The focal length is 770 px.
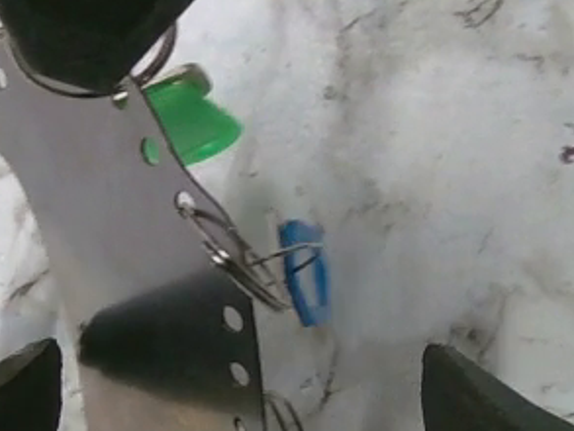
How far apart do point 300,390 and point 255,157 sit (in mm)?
66

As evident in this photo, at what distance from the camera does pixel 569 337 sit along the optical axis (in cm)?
19.2

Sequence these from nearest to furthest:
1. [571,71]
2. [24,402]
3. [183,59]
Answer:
[24,402] → [571,71] → [183,59]

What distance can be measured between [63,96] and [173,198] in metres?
0.03

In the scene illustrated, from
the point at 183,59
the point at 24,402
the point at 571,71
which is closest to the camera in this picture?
the point at 24,402

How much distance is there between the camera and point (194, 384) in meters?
0.12

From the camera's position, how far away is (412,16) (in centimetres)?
21.7

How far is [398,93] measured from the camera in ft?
0.70

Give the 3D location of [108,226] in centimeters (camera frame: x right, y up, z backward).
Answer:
(-3.0, -0.2, -12.8)

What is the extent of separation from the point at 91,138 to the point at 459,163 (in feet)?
0.37

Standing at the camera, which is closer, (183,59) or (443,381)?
(443,381)

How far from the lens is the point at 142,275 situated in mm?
126

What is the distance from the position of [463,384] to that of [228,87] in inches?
5.15

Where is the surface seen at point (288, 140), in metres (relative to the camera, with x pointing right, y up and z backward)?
(0.000, 0.021, -0.218)

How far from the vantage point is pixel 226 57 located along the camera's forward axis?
227 millimetres

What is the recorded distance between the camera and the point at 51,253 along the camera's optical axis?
14.5 cm

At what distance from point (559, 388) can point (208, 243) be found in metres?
0.12

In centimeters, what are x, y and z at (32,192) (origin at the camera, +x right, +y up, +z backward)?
(-4.7, 0.4, -14.2)

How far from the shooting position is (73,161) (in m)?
0.13

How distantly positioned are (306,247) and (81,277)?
8.1 cm

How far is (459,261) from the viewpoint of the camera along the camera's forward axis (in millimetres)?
201

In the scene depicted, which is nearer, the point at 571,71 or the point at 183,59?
the point at 571,71
